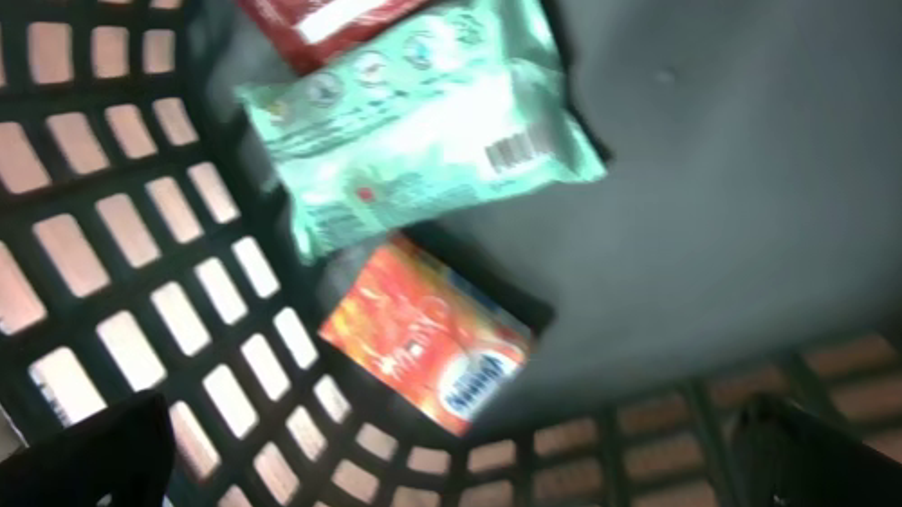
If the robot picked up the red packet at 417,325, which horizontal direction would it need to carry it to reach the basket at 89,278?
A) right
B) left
B)
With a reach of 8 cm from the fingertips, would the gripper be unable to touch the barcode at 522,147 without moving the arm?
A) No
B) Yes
B)
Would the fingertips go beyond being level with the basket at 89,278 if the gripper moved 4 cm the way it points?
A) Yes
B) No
B)
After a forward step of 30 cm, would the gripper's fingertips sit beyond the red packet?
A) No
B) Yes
B)
